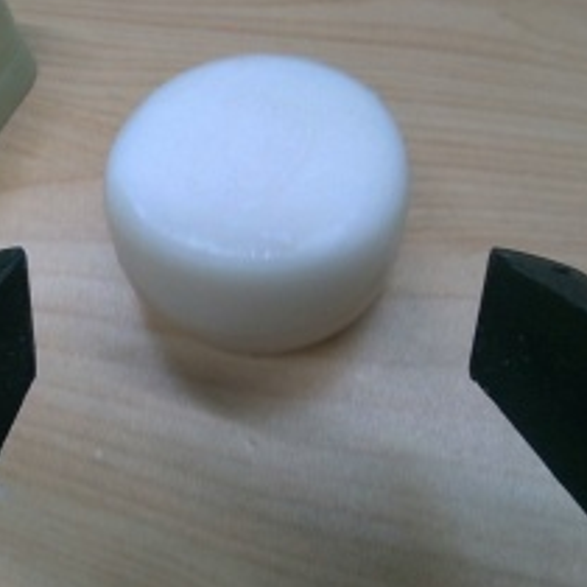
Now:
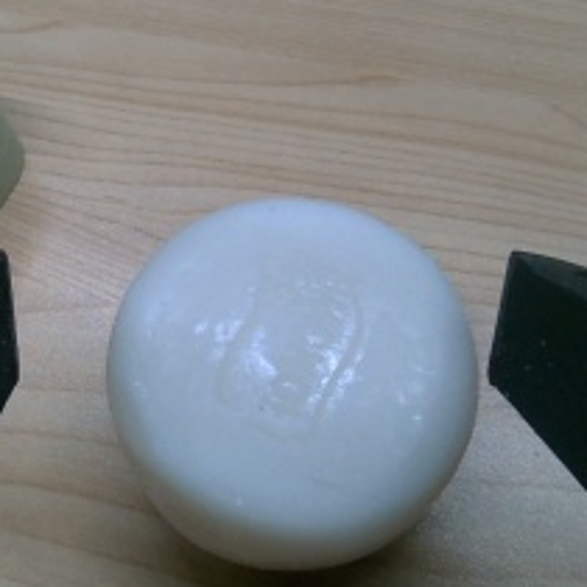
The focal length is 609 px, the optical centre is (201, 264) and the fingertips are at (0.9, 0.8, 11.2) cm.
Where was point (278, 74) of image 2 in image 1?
out of view
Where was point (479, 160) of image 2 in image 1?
[434, 57]
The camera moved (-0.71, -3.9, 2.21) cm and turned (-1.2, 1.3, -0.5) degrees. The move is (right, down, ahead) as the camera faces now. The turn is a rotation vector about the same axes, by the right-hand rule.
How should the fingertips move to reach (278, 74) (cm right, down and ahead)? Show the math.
Match in image 1: out of view, so can't triangulate
Depth by eye: about 18.7 cm
Right of the camera = (x - centre x) * depth / focal length = (278 - 201) * 18.7 / 609 = 2.4 cm
Down from the camera = (y - centre y) * depth / focal length = (74 - 264) * 18.7 / 609 = -5.8 cm
From the fingertips = (right, down, depth) - fingertips = (2.4, -5.8, 18.7) - (0.9, 0.8, 11.2) = (1.5, -6.6, 7.5) cm
Is that point where the fingertips would close? no
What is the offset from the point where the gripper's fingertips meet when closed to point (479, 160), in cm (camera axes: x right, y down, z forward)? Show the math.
Match in image 1: (434, 57)
Lens distortion: small
With the camera's turn undone = (434, 57) rotated by (1.2, -1.3, 0.5) degrees = (422, 46)
Disparity in y = 46 - 160 = -114 px
Pixels from centre = 46 - 264 = -218 px
Depth = (focal length * move down - pixels from centre * move ahead) / disparity = (609 * (-3.9) - (-218) * 2.21) / (-114) = (-2375.1 - (-481.78)) / (-114) = -1893.32 / (-114) = 16.6 cm
Right of the camera = (x - centre x) * depth / focal length = (479 - 201) * 16.6 / 609 = 7.6 cm
Down from the camera = (y - centre y) * depth / focal length = (160 - 264) * 16.6 / 609 = -2.8 cm
From the fingertips = (right, down, depth) - fingertips = (7.6, -2.8, 16.6) - (0.9, 0.8, 11.2) = (6.7, -3.6, 5.4) cm
Is that point where the fingertips would close? no
